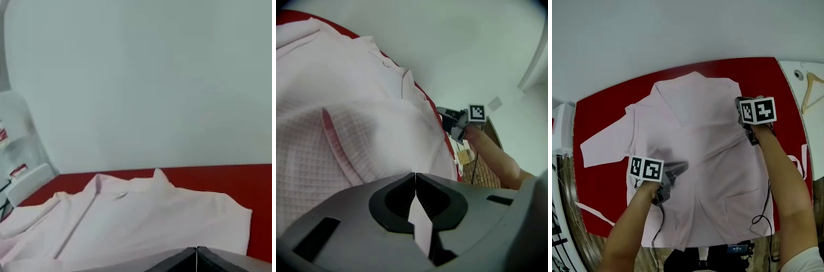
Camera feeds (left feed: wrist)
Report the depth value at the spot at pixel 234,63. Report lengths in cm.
Roughly 21.3 cm
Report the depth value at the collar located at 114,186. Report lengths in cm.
Roughly 35.2 cm
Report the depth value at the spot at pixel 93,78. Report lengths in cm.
Roughly 44.0 cm
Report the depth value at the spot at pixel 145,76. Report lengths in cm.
Roughly 33.5 cm
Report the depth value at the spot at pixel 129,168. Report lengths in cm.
Roughly 46.0 cm
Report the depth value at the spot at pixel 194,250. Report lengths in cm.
Roughly 7.4 cm
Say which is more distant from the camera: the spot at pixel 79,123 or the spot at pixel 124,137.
The spot at pixel 79,123
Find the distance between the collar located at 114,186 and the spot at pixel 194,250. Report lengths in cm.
Roughly 29.4 cm
